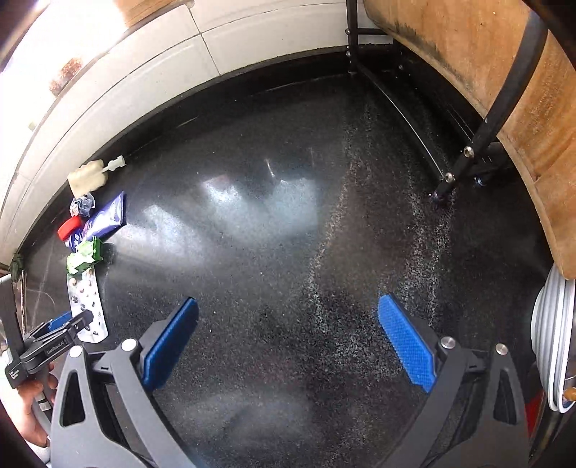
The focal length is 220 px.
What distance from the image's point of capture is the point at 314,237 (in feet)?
0.610

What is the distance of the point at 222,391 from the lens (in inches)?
6.11

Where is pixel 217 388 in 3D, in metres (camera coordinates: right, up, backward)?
(-0.064, -0.139, -0.156)

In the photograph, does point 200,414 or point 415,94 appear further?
point 415,94

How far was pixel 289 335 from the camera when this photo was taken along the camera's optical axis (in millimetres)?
164

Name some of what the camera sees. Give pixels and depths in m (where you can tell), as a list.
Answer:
- wooden board (471, 54)
- white tiled wall (144, 72): 0.181 m

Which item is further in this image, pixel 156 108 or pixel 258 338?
pixel 156 108

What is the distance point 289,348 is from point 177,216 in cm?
17.4

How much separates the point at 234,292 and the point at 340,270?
92mm

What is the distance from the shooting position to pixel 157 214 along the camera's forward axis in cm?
22.3

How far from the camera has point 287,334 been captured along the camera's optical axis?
0.165m

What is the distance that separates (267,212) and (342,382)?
0.534ft

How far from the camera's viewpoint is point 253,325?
6.74 inches

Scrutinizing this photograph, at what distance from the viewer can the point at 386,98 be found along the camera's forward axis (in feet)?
0.626

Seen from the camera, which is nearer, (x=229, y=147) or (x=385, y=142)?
(x=385, y=142)

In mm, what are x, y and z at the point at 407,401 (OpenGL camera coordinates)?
(100, -140, -126)

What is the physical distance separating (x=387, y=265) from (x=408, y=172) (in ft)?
0.317

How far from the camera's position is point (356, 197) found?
7.50 inches
